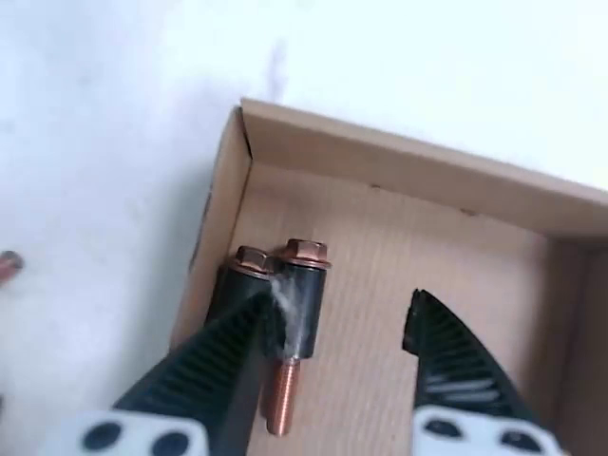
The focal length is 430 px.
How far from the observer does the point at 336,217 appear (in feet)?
0.579

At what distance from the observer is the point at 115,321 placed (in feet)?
0.567

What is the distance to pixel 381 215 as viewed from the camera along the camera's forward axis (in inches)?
7.00

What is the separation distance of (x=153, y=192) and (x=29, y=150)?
0.171 ft

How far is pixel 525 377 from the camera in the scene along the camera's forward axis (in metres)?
0.177

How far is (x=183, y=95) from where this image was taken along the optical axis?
0.179 meters

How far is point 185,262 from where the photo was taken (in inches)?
6.91

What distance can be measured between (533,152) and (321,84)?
0.098m

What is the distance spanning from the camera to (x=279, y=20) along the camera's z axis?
18.3 cm

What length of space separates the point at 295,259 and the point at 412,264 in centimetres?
5.0

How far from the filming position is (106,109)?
17.7 centimetres

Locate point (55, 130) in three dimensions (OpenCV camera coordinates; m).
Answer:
(-0.105, -0.040, 0.175)

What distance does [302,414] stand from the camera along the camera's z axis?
17.2cm

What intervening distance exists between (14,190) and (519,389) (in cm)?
22.1

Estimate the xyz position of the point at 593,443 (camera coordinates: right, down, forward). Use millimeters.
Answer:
(97, 74, 147)

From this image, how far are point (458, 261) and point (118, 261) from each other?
140 mm

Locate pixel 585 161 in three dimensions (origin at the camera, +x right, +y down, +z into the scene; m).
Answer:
(0.121, -0.030, 0.192)
